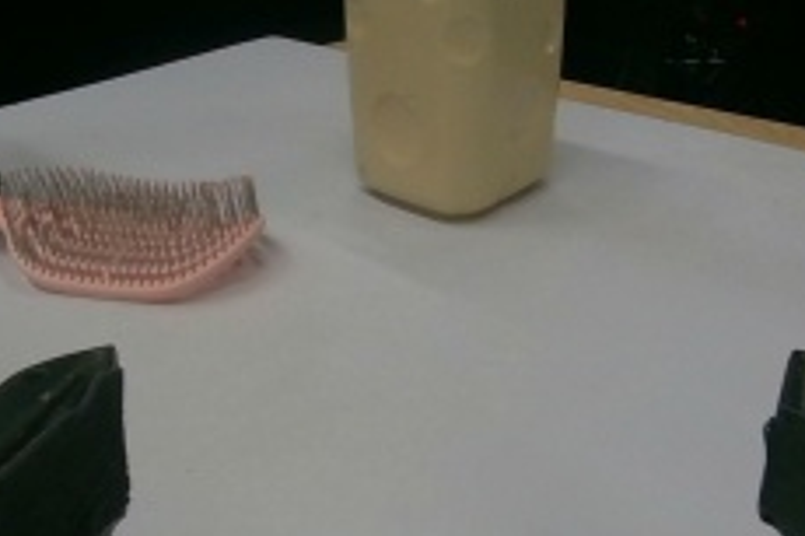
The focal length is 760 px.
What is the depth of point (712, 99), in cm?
179.3
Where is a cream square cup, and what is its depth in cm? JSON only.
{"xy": [453, 5], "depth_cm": 30.5}
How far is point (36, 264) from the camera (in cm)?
33.7
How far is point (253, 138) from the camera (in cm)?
48.2
